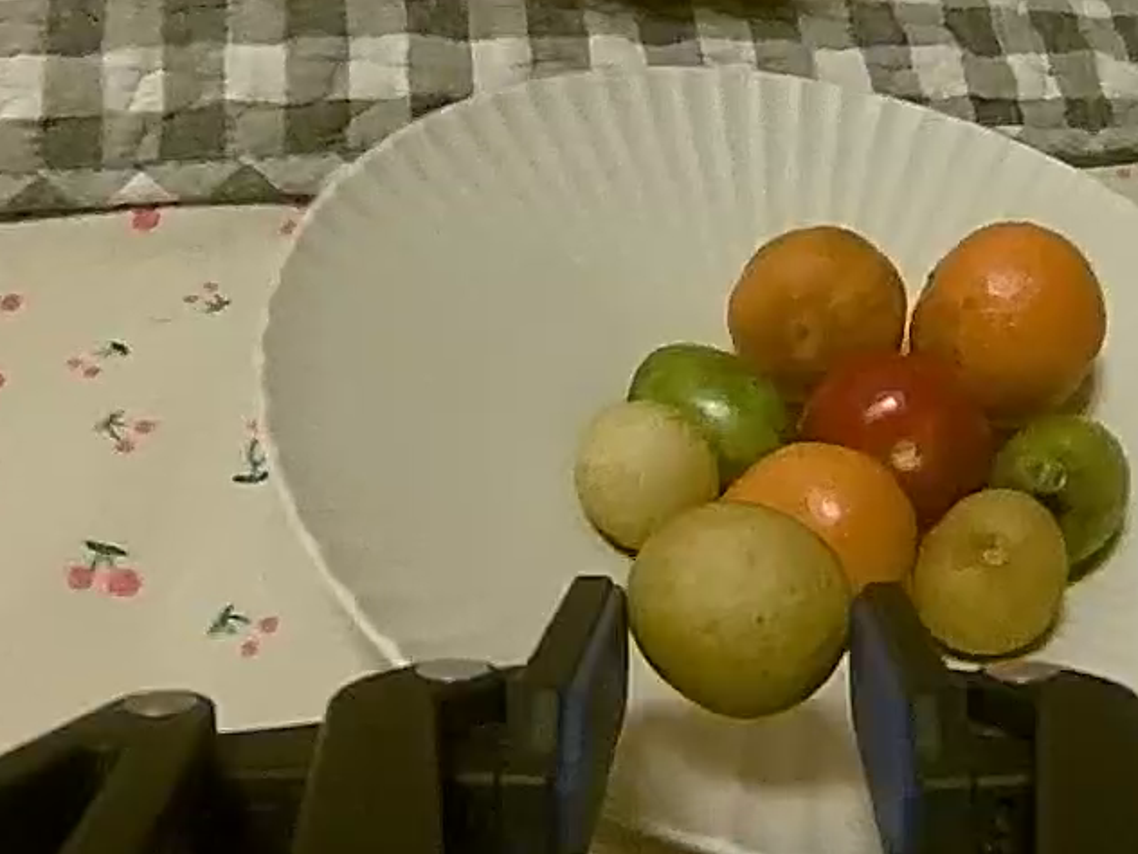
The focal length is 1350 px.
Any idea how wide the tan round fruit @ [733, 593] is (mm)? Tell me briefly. About 26 mm across.
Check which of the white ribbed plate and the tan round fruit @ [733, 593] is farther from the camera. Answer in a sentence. The white ribbed plate is the farther one.
